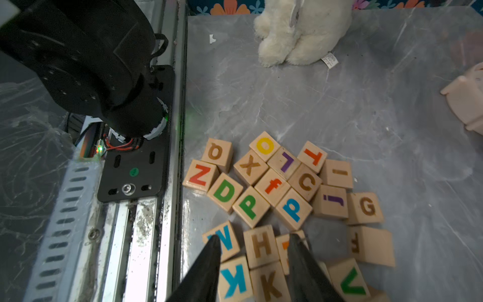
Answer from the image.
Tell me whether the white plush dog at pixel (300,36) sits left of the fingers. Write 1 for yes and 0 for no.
0
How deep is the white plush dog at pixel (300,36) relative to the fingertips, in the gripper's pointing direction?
9.8 in.
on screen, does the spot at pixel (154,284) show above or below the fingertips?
Below.
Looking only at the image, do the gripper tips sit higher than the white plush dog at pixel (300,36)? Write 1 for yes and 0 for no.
0.
